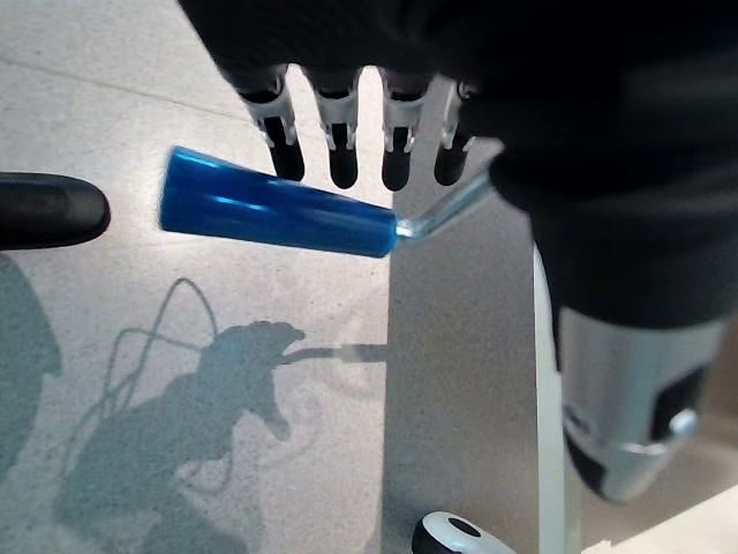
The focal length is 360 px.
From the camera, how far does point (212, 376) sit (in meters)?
0.38

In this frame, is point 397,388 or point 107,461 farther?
point 397,388

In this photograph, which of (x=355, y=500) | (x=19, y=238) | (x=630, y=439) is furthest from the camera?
(x=355, y=500)

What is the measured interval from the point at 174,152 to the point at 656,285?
0.336 ft

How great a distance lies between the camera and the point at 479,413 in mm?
563

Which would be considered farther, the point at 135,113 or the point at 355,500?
the point at 355,500

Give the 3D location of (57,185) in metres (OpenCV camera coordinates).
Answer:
(-0.288, -0.100, 0.324)

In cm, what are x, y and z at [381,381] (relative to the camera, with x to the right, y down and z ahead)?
(0.5, 11.2, 47.6)

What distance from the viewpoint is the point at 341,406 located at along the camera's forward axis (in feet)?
1.47

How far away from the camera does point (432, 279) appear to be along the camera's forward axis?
522mm

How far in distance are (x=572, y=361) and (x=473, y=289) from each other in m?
0.48

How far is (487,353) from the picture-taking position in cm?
57.5

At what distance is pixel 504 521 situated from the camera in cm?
58.8

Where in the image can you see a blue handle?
(278, 217)

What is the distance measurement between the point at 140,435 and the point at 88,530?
3.40 inches

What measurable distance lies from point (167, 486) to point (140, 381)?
4.18 inches

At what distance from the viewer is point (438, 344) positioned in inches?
20.73

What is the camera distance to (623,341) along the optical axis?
7.5 centimetres
